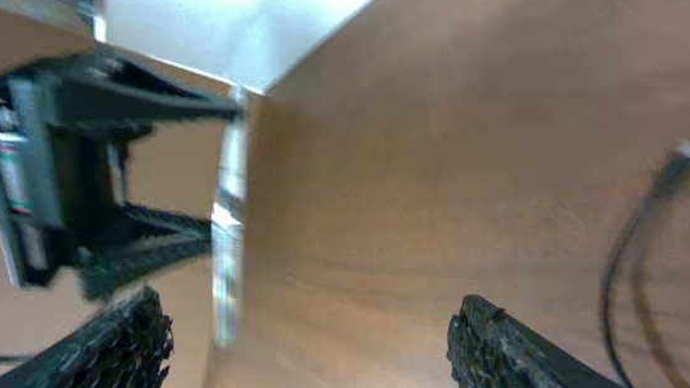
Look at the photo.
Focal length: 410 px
Input: How far to the side of the end effector does the charger at column 684, row 159 lie? (Unit: inches)
Output: 7.9 in to the right, roughly.
Input: How far ahead along the tool axis is the charger at column 684, row 159 from the TCP? (Unit: inches)
Output: 5.1 in from the fingertips.
